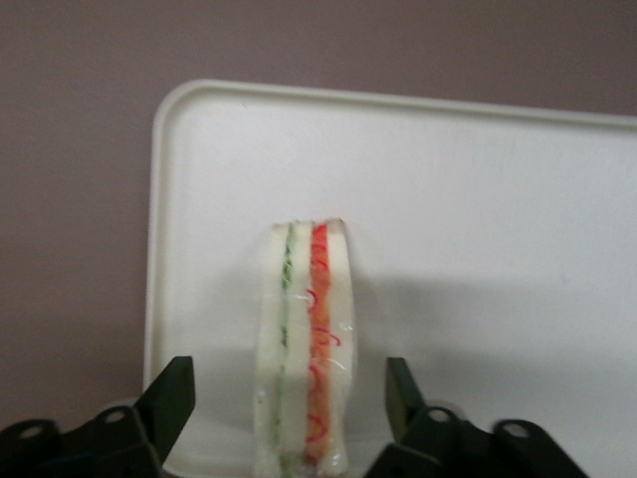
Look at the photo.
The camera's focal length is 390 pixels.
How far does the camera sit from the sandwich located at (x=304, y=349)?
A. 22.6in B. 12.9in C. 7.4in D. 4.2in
C
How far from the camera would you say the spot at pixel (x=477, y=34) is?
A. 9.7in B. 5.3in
A
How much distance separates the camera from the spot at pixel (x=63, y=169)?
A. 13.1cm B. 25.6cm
B
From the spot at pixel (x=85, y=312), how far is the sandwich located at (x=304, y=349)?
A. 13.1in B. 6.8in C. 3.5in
B
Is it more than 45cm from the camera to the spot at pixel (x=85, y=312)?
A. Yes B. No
B
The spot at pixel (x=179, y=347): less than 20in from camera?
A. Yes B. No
A
